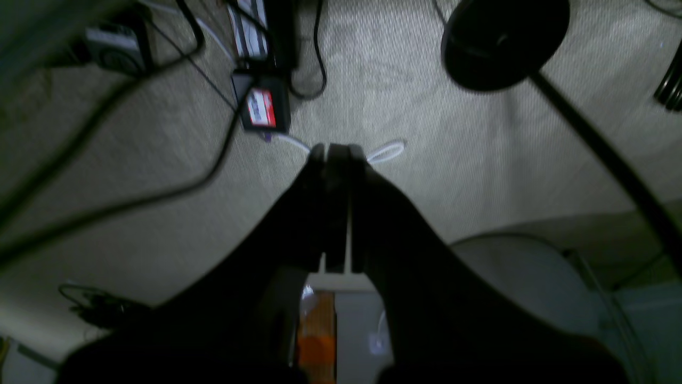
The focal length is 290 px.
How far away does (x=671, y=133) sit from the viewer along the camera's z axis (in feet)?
2.413

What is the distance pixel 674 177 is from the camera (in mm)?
862

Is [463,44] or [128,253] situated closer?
[463,44]

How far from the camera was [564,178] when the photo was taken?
0.875 metres

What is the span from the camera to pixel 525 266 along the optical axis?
1.037m

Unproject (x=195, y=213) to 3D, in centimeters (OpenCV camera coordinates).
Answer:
(-50.4, 7.3, 100.6)

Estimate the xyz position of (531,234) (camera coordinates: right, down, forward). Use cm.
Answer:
(72.9, 16.3, 111.9)

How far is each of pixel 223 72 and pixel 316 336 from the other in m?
1.405

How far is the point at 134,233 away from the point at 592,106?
1476 mm

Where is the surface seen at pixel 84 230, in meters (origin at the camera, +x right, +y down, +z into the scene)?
(-0.958, 0.143, 1.079)

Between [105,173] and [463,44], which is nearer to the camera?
[463,44]

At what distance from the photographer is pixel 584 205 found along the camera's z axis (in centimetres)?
97.9

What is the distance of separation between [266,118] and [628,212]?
1256mm

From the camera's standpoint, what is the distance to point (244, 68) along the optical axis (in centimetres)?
52.8

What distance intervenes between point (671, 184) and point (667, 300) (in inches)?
38.97

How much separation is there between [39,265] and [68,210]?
568mm

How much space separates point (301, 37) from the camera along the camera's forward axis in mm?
562

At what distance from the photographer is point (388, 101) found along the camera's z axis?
0.669 m

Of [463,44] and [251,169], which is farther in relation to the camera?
[251,169]

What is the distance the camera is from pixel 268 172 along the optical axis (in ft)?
2.788

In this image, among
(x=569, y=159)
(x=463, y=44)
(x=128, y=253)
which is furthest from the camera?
(x=128, y=253)

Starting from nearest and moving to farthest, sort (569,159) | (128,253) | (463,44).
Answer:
(463,44) < (569,159) < (128,253)

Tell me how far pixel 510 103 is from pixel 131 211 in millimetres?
1187
